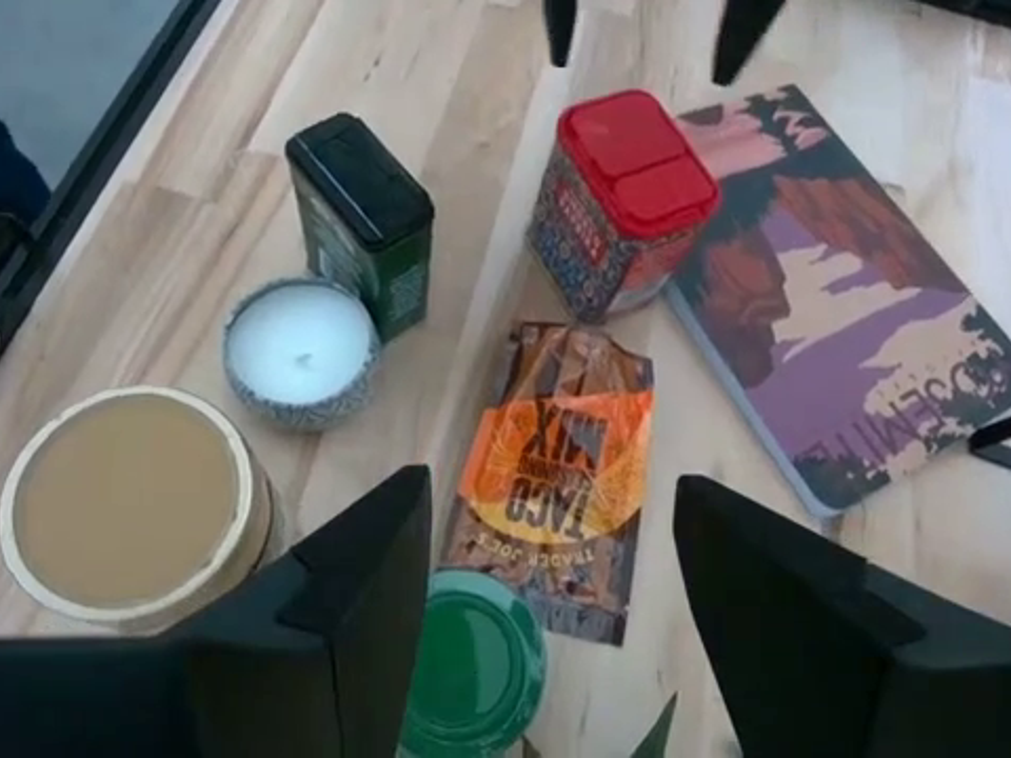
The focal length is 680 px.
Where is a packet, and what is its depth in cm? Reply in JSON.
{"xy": [544, 523], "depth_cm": 28.3}
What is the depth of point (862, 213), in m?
0.368
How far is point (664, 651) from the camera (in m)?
0.272
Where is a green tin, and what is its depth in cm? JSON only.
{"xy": [367, 211], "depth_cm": 24.0}
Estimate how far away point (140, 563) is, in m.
0.160
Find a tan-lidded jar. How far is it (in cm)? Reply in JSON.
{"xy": [137, 502], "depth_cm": 16.6}
